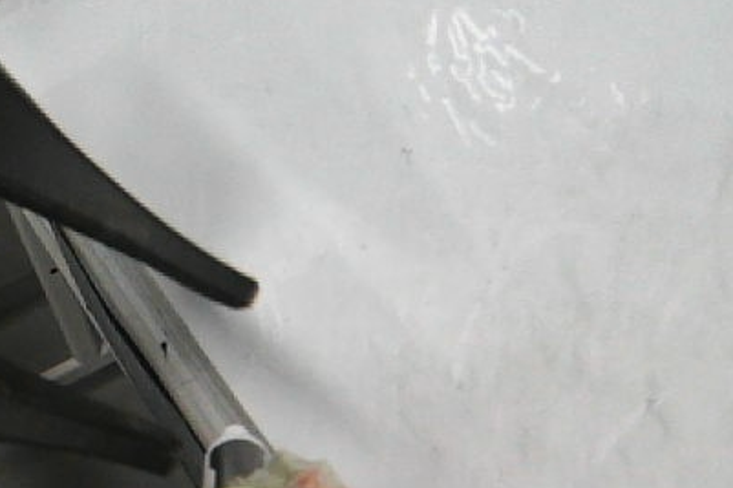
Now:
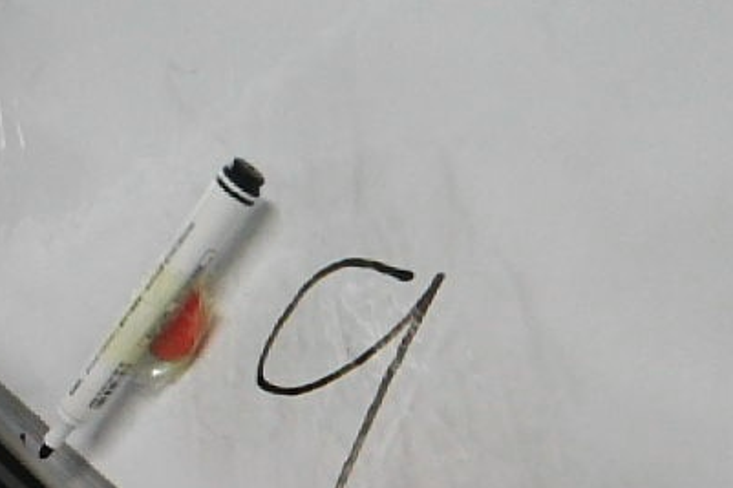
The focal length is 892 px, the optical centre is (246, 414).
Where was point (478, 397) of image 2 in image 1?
out of view
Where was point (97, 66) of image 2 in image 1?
out of view
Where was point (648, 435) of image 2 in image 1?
out of view
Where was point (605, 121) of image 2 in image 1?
out of view
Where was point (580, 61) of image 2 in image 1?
out of view
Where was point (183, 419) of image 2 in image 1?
[379, 399]
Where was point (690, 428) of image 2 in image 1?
out of view
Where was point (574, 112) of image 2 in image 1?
out of view
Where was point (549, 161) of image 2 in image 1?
out of view
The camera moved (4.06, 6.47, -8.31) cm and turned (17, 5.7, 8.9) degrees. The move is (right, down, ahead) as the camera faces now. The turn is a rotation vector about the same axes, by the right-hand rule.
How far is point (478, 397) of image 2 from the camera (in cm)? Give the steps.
Match in image 1: out of view, so can't triangulate
Estimated depth ≈ 25.6 cm
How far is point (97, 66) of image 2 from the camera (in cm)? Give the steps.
Match in image 1: out of view, so can't triangulate
Estimated depth ≈ 37.8 cm
